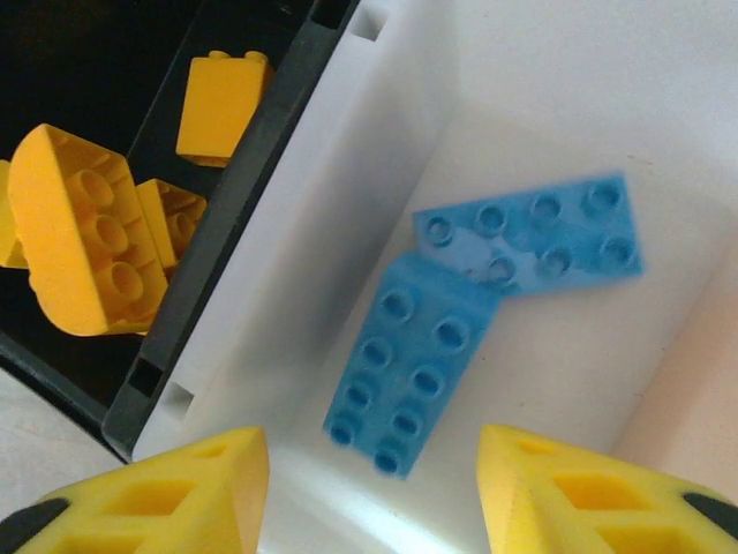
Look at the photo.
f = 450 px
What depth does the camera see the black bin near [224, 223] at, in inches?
3.8

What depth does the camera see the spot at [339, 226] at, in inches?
4.5

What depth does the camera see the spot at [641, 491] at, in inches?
2.5

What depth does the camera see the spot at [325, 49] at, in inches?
3.7

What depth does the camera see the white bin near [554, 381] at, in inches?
5.9

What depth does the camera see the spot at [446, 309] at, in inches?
4.9

